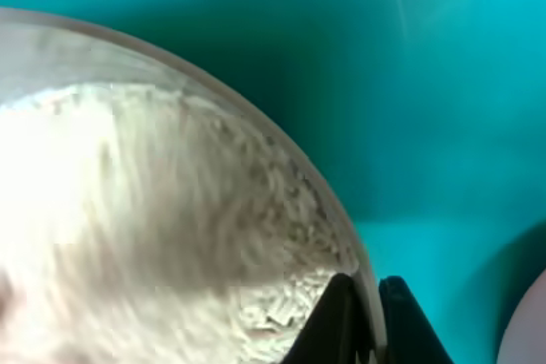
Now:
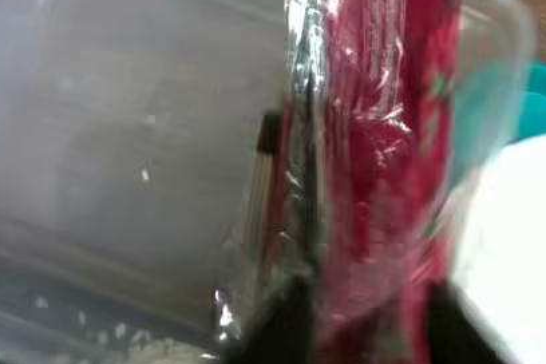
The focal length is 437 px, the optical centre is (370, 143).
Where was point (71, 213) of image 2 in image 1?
out of view
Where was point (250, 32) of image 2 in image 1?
out of view
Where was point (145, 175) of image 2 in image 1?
out of view
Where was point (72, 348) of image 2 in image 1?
out of view
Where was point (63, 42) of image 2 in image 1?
out of view
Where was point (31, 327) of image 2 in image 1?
out of view
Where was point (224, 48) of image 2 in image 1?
out of view
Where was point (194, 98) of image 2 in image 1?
out of view
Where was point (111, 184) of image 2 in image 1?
out of view
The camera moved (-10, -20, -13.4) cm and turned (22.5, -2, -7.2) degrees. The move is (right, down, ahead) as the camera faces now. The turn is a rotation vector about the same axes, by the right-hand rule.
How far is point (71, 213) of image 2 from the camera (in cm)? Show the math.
Match in image 1: out of view, so can't triangulate
Depth ≈ 24.4 cm
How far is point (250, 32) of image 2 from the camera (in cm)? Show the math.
Match in image 1: out of view, so can't triangulate
Depth ≈ 26.5 cm
